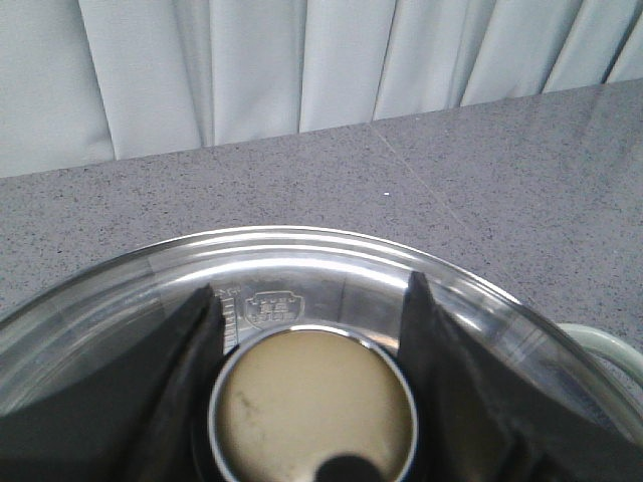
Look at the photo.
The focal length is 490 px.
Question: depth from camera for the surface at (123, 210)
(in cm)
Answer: 42.1

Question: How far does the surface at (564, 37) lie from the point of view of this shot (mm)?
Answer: 625

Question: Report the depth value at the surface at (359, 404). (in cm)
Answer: 9.5

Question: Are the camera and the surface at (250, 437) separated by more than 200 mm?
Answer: No

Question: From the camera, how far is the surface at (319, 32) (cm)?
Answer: 47.7

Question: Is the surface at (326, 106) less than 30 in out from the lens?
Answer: Yes

